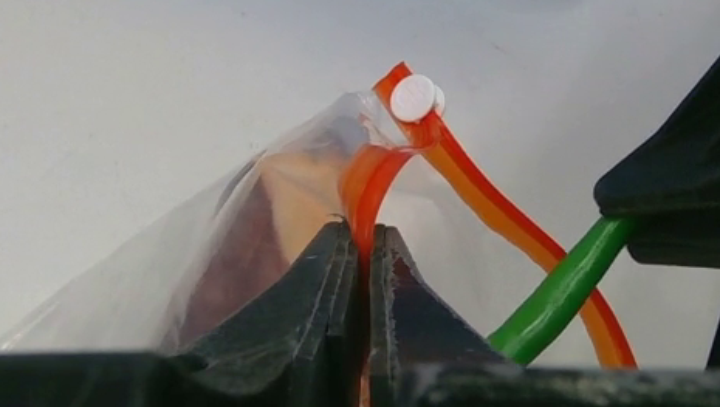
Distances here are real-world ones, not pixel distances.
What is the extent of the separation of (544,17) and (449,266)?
24.7 cm

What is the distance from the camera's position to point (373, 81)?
0.471m

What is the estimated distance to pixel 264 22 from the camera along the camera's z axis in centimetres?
48.3

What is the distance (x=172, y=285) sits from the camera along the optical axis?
15.00 inches

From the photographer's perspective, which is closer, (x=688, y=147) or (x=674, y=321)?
(x=688, y=147)

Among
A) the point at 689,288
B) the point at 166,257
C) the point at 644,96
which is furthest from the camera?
the point at 644,96

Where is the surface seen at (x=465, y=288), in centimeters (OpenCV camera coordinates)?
(6.2, 5.0, 39.7)

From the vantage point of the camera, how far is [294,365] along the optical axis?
74 mm

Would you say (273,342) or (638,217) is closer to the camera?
(273,342)

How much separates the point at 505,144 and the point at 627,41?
0.168m

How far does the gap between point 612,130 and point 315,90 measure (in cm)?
21.6

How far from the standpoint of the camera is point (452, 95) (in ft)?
1.550

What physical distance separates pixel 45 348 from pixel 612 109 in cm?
39.9

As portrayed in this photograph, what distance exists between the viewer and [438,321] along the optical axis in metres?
0.091

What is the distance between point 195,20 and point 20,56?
115 millimetres

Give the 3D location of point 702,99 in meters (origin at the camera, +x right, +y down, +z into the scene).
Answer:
(0.106, -0.032, 0.202)

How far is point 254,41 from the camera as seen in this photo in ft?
1.552

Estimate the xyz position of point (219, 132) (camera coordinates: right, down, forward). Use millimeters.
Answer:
(-89, -46, 428)

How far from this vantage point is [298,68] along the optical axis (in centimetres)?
46.5

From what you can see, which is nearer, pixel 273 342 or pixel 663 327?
pixel 273 342

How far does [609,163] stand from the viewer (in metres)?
0.462

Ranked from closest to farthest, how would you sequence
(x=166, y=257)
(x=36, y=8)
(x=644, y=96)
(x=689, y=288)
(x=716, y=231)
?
(x=716, y=231) < (x=166, y=257) < (x=689, y=288) < (x=36, y=8) < (x=644, y=96)

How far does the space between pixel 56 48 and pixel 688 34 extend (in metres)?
0.490
